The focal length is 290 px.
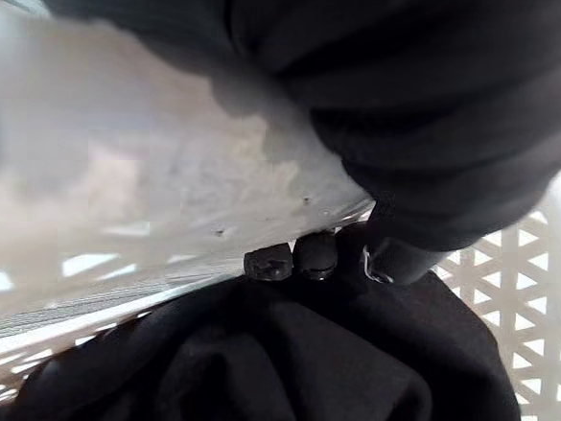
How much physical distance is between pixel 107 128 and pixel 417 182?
6.3 centimetres

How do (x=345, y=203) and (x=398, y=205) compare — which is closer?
(x=398, y=205)

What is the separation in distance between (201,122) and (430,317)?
0.325ft

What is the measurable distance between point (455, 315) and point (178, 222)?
4.12 inches

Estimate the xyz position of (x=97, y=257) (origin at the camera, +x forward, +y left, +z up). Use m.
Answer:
(0.075, 0.048, -0.012)

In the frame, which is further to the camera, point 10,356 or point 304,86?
point 10,356

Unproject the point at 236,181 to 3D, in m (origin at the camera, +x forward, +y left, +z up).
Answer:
(0.077, 0.012, 0.008)

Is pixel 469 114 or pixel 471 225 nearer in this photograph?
pixel 469 114

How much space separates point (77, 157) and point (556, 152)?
8.9 centimetres

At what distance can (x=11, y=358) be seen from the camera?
9.3 centimetres

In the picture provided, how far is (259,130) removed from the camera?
67 mm

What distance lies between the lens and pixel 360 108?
2.11 inches

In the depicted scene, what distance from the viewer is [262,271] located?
0.103 meters

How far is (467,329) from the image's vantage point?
4.11 inches

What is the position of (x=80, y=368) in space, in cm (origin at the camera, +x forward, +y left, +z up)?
(9.5, 6.7, -5.3)

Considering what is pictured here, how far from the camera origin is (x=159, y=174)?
0.216 ft

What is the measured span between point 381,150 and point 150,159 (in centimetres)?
4.8

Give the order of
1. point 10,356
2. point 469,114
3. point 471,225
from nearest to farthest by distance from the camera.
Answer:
point 469,114 < point 471,225 < point 10,356

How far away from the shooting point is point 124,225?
0.235 feet

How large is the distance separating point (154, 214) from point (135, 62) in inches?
1.41

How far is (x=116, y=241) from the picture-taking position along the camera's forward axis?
7.4cm

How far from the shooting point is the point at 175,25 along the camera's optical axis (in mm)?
49

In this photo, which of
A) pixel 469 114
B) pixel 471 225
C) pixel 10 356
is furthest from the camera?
pixel 10 356
